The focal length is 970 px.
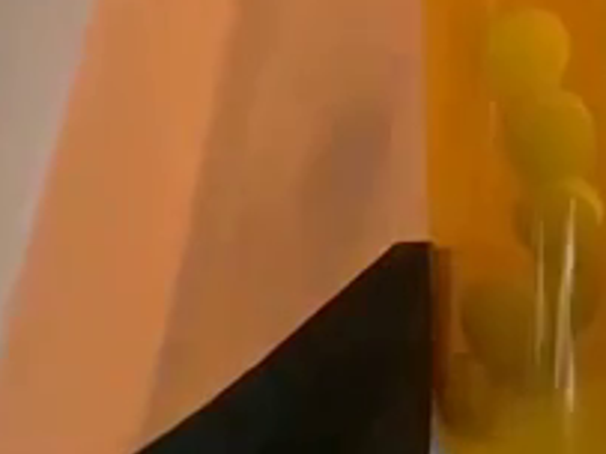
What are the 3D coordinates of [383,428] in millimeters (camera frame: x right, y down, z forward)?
(6, 15, 73)

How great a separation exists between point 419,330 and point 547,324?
0.047 ft

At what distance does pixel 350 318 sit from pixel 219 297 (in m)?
0.126

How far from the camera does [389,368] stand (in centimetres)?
7.7

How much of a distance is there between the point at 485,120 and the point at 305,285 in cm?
12.3

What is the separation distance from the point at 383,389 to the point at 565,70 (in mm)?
34

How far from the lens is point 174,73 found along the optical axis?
0.221m

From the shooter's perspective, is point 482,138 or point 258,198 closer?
point 482,138

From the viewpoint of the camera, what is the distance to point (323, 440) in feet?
0.215

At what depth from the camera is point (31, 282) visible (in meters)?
0.213

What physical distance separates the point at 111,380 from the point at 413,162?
0.250ft

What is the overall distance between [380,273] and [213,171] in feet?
0.402

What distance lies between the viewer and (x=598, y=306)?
92 mm

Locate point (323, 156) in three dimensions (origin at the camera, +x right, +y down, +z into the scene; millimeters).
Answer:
(5, -16, 215)

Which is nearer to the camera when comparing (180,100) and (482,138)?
(482,138)

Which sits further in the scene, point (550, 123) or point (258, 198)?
point (258, 198)

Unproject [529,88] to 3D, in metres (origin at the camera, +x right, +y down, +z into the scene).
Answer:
(0.021, -0.013, 0.086)

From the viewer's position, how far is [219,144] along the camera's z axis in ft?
0.713

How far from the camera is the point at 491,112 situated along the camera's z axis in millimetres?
89

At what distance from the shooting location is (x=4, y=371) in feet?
0.688

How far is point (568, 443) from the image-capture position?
9.4 centimetres
